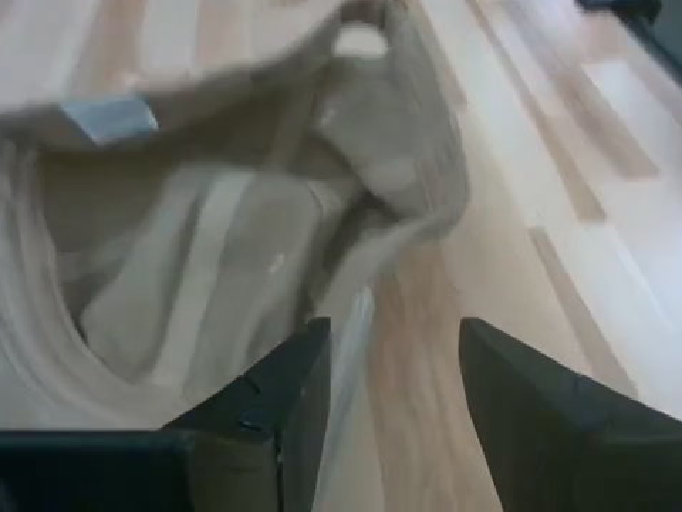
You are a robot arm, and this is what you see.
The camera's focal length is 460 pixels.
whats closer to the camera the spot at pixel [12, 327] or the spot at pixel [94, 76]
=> The spot at pixel [12, 327].
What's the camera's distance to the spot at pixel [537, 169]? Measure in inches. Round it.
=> 10 in.
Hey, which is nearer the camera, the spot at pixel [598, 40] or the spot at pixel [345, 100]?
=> The spot at pixel [345, 100].
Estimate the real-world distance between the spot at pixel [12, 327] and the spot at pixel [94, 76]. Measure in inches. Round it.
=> 9 in.
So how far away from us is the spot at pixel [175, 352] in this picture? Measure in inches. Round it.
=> 7 in.
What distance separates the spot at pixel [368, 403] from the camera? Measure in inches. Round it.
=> 7 in.
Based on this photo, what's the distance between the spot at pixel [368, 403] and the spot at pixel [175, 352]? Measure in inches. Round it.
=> 3 in.
